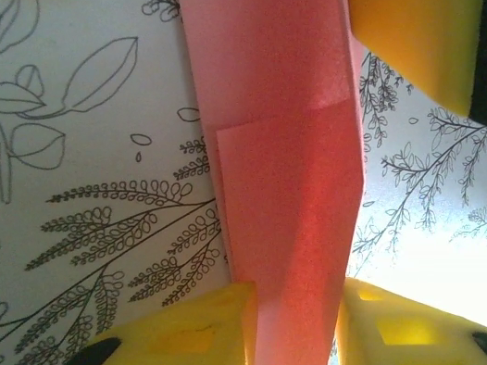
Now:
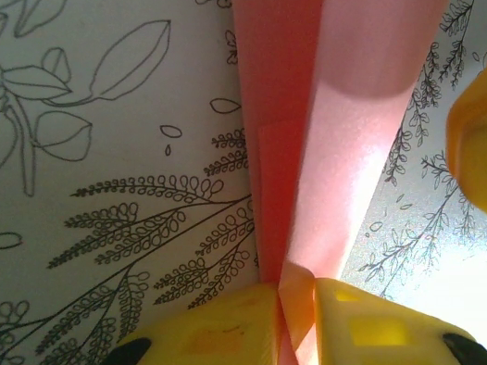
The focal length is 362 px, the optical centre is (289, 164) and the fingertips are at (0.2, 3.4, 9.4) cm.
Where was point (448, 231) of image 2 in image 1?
[410, 225]
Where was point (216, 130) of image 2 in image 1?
[183, 137]
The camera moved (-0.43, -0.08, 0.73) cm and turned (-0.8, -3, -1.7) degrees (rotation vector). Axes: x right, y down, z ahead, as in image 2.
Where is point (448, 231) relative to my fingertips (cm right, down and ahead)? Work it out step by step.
Match in image 1: (410, 225)
Lens distortion: small
Corrected for the turn = (410, 225) rotated by (0.8, 3, 1.7) degrees = (429, 225)
Parallax in x = 429 - 448 = -19 px
Pixels from centre = 429 - 289 = 140 px
Depth = (focal length · move right - pixels from centre · move ahead) / parallax = (362 · (-0.43) - 140 · 0.73) / (-19) = (-155.66 - 102.2) / (-19) = -257.86 / (-19) = 13.6 cm
Right of the camera = (x - centre x) · depth / focal length = (448 - 289) · 13.6 / 362 = 6.0 cm
Down from the camera = (y - centre y) · depth / focal length = (231 - 164) · 13.6 / 362 = 2.5 cm
Offset = (right, down, depth) - fingertips = (6.0, 2.5, 13.6) - (0.2, 3.4, 9.4) = (5.8, -0.9, 4.2) cm
Would closing now pinch that exact spot? no
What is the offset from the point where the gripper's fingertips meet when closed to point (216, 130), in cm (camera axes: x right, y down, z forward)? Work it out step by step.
Match in image 1: (183, 137)
Lens distortion: small
Corrected for the turn = (183, 137) rotated by (0.8, 3, 1.7) degrees = (204, 130)
Parallax in x = 204 - 216 = -12 px
Pixels from centre = 204 - 289 = -85 px
Depth = (focal length · move right - pixels from centre · move ahead) / parallax = (362 · (-0.43) - (-85) · 0.73) / (-12) = (-155.66 - (-62.05)) / (-12) = -93.61 / (-12) = 7.8 cm
Right of the camera = (x - centre x) · depth / focal length = (216 - 289) · 7.8 / 362 = -1.6 cm
Down from the camera = (y - centre y) · depth / focal length = (130 - 164) · 7.8 / 362 = -0.7 cm
Offset = (right, down, depth) - fingertips = (-1.6, -0.7, 7.8) - (0.2, 3.4, 9.4) = (-1.8, -4.1, -1.6) cm
Would closing now pinch that exact spot? no
